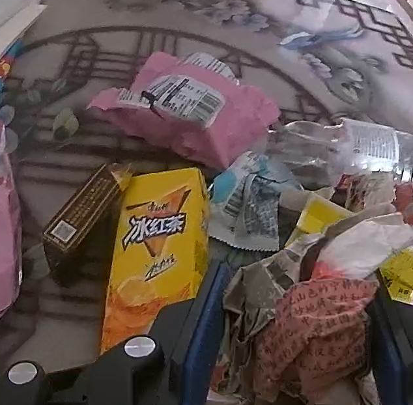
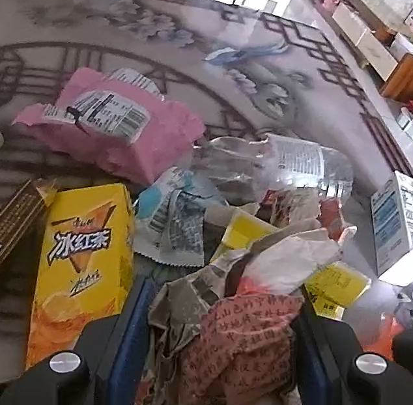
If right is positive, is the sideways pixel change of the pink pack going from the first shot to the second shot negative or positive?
Negative
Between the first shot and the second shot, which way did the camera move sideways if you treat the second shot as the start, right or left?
Left
